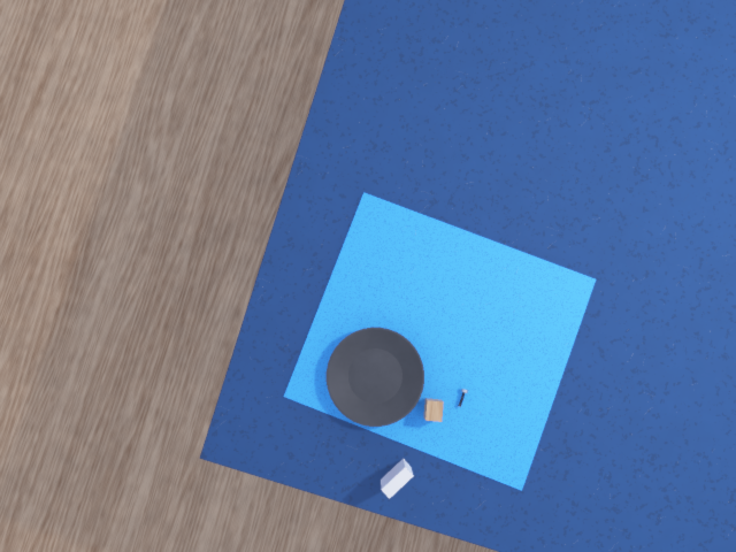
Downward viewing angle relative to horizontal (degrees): 84
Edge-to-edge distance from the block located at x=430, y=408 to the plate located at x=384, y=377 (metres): 0.010
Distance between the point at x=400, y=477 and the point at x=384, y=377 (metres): 0.156
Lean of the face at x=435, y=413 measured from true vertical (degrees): 90
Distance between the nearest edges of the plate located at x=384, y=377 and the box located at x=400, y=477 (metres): 0.059
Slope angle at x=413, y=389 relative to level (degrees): 32
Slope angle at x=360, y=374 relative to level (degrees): 0
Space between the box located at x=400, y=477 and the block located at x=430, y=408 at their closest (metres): 0.072
